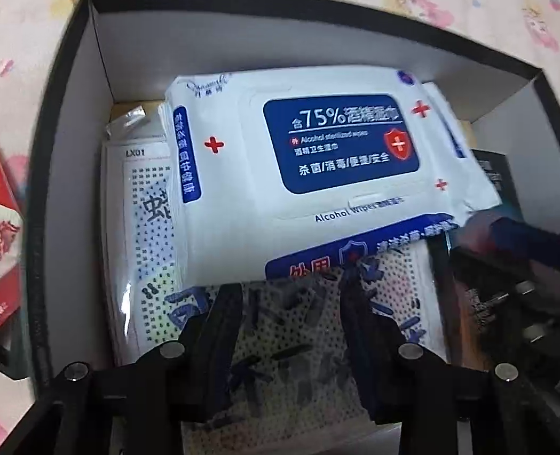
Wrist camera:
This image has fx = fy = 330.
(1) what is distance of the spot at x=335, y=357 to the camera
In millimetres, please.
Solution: about 151 millimeters
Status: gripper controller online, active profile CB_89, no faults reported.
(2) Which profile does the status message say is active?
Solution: The active profile is CB_89.
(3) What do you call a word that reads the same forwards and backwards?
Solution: A palindrome
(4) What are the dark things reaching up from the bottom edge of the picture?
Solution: Black gripper fingers
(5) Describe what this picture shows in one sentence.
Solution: A black gripper reaches into an open dark-edged box holding a white and blue packet of alcohol wipes on top of a clear-wrapped item with a speckled pattern.
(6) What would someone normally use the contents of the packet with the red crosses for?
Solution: They are normally used for wiping and disinfecting hands or surfaces.
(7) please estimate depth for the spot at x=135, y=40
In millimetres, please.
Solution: about 125 millimeters
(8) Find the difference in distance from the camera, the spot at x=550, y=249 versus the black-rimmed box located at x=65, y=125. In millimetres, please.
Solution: about 36 millimeters
